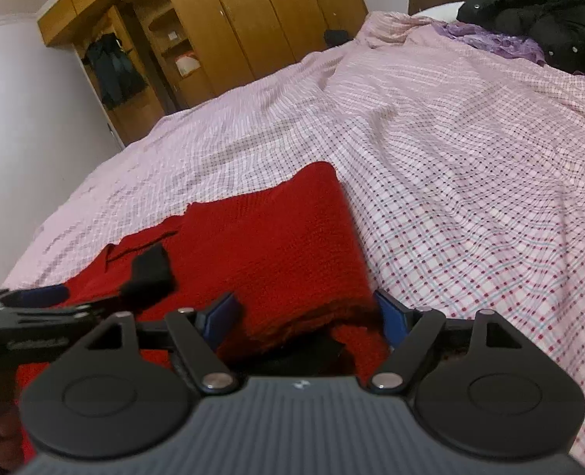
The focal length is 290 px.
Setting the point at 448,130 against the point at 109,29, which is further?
the point at 109,29

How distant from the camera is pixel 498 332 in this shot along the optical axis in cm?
7.1

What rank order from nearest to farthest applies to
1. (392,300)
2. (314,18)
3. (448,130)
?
(392,300)
(448,130)
(314,18)

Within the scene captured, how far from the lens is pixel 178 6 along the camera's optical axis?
6.074 ft

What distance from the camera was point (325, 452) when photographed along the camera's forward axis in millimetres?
39

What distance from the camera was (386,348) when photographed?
0.11 m

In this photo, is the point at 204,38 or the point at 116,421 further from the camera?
the point at 204,38

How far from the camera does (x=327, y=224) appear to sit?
0.557 ft

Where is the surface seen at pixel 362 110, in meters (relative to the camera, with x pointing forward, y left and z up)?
(0.367, -0.095, 0.176)

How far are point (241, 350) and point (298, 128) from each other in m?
0.33

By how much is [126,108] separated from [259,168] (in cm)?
334.4

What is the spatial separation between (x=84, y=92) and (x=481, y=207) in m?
3.84

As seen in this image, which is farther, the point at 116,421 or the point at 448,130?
the point at 448,130

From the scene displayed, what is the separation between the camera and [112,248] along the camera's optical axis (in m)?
0.34

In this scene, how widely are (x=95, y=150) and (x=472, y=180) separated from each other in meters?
3.48

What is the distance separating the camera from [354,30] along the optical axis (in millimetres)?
2124

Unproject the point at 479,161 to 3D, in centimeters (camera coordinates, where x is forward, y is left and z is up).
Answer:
(19.6, -15.2, 6.2)

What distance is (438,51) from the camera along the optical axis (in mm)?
421

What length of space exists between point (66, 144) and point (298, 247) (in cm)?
313.8

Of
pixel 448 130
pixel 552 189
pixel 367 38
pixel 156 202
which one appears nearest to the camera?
pixel 552 189

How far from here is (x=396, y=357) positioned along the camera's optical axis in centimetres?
6.5

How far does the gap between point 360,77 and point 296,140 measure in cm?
25.7

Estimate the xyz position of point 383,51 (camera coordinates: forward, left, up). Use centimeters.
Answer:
(63.1, -23.7, 49.4)
